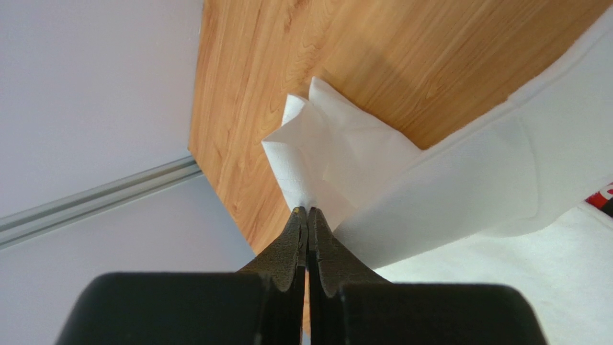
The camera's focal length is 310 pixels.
Pixel (53, 180) lies at roughly 42 centimeters from the camera.
Pixel (401, 45) lies at roughly 19 centimeters from the camera.
Pixel (539, 294) lies at roughly 18 centimeters from the camera.
Pixel (207, 182) lies at roughly 60 centimeters from the camera.
Pixel (472, 47) lies at roughly 16 centimeters from the camera.
Pixel (451, 103) lies at roughly 18 centimeters from the camera.
